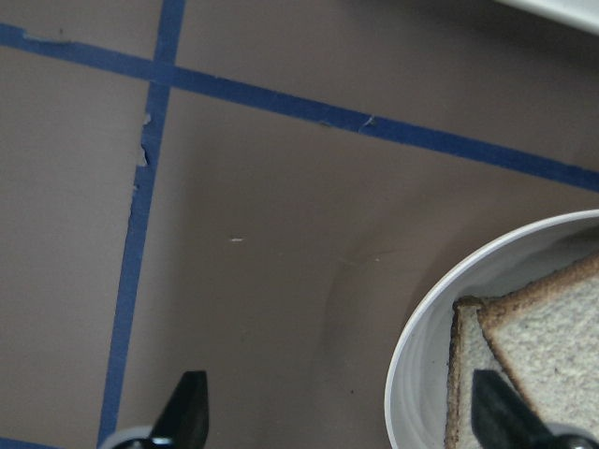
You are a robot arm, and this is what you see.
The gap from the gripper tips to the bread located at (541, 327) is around 0.114 m.
